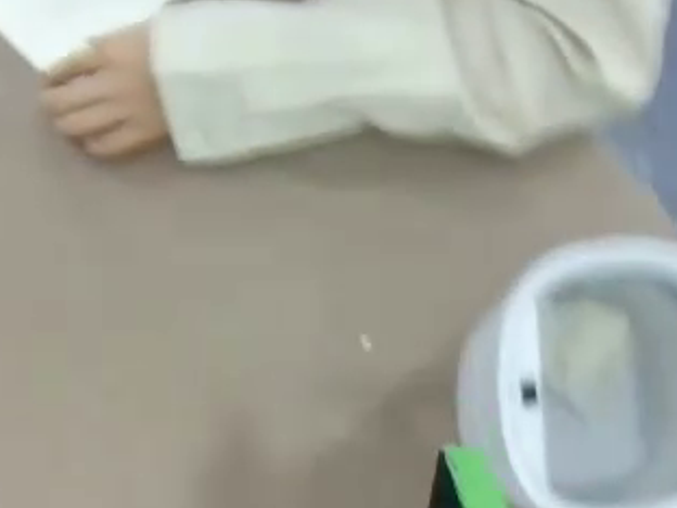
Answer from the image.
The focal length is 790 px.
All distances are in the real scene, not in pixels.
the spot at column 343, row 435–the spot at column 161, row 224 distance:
18 cm
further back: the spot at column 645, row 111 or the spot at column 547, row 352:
The spot at column 645, row 111
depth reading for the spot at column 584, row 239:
51 cm
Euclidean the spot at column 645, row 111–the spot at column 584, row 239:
110 cm
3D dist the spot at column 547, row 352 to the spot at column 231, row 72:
25 cm
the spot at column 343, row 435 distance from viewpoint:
48 cm
